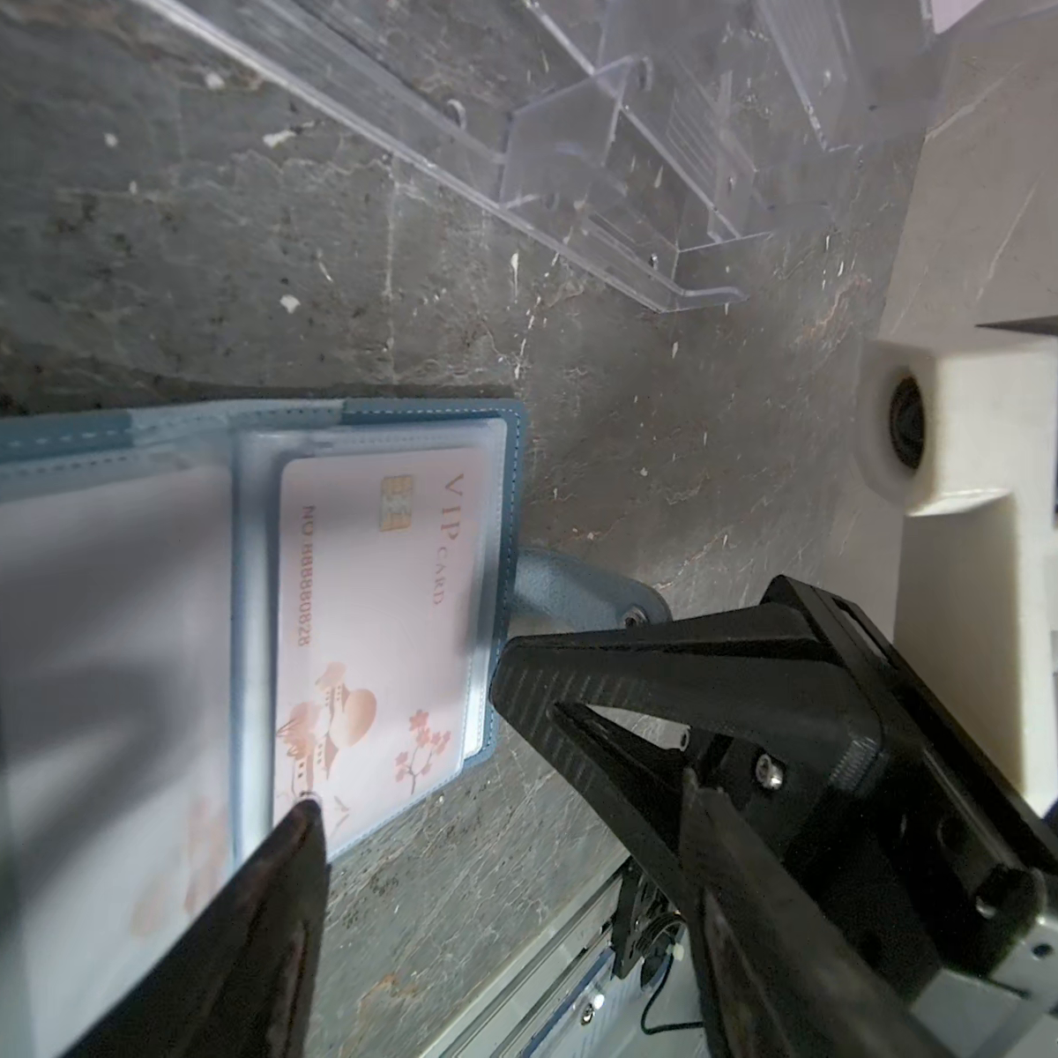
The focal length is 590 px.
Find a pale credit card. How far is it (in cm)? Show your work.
Position in the image: (378, 516)
Edge pixels: (380, 822), (389, 453)
Span in pixels = √((389 - 380)² + (822 - 453)²) = 369 px
Actual span ≈ 8.8 cm
Depth = focal length · actual span / span in pixels = 590 · 8.8 / 369 = 14.1 cm
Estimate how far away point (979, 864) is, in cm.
10.6
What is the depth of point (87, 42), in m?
0.082
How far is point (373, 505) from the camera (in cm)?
12.6
